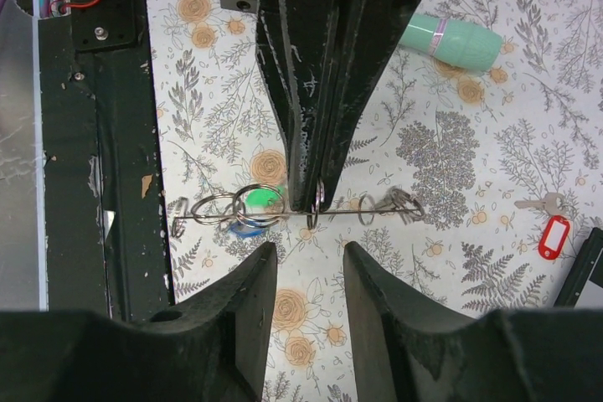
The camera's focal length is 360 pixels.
After flipping this image so left swaps with right, is the floral cloth at [526, 130] on the right or left?
1) right 2) left
Answer: 2
Hit the floral cloth at [526, 130] from its right side, as seen in the image: would it move toward the picture's middle?
1) yes 2) no
Answer: 1
If the green tag at [262, 197] is going to bump into the red-tagged key at [553, 239] by moving sideways, it has to move which way in the picture, right or left?
1) right 2) left
Answer: 1
